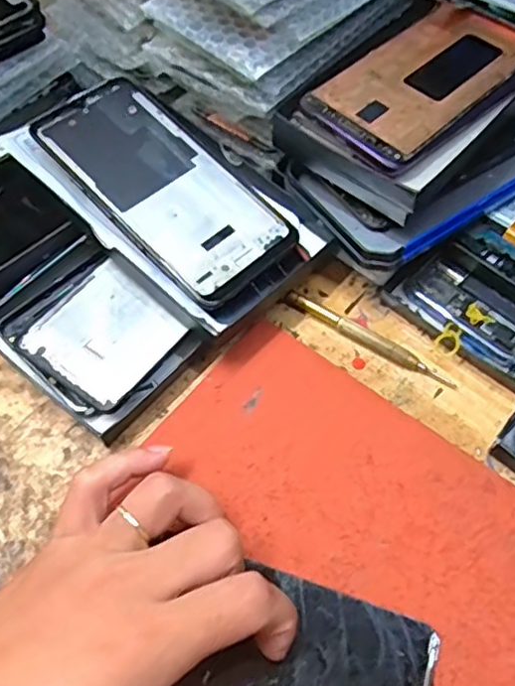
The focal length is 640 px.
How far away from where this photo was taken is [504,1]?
395 mm

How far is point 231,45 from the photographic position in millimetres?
333

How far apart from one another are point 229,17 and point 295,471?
245 mm

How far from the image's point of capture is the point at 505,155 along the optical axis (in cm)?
38.0

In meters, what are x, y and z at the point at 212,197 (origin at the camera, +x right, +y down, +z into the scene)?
(-0.026, -0.085, 0.366)

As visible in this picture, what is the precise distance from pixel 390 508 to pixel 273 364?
98mm

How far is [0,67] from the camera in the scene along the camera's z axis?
40.3 centimetres

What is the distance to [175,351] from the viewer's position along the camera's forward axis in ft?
1.127

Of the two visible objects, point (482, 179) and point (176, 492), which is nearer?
point (176, 492)

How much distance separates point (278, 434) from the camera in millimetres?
333

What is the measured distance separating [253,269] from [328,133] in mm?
86

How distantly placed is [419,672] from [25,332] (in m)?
0.257

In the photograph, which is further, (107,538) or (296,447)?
(296,447)

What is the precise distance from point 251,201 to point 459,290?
132 millimetres

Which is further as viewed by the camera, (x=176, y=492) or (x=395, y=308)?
(x=395, y=308)

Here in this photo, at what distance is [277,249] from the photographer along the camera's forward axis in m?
0.353

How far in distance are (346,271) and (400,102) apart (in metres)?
0.103

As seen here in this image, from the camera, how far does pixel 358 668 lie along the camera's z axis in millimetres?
276

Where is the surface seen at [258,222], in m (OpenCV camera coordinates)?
(0.001, -0.069, 0.361)

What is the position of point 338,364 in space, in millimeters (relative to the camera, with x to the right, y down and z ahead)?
(46, 12, 358)

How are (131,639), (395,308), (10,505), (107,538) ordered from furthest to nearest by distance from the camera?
1. (395,308)
2. (10,505)
3. (107,538)
4. (131,639)

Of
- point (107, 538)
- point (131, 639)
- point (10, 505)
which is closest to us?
point (131, 639)

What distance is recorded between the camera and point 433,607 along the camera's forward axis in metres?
0.288
